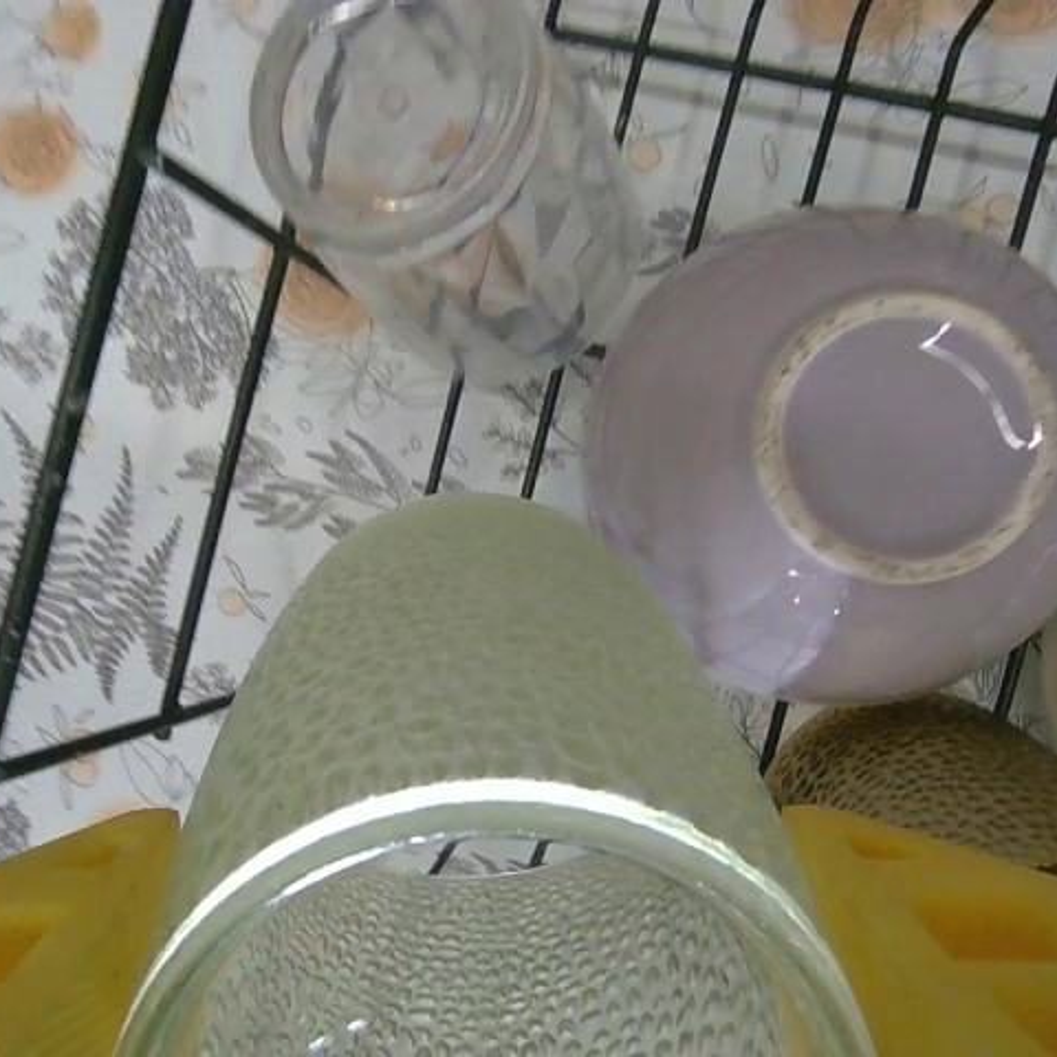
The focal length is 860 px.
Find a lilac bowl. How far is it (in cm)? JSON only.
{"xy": [853, 456], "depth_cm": 15.0}
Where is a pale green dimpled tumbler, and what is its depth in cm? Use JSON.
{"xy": [472, 672], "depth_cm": 7.9}
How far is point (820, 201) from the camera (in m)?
0.240
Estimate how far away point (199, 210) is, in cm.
26.4
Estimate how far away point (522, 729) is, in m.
0.070
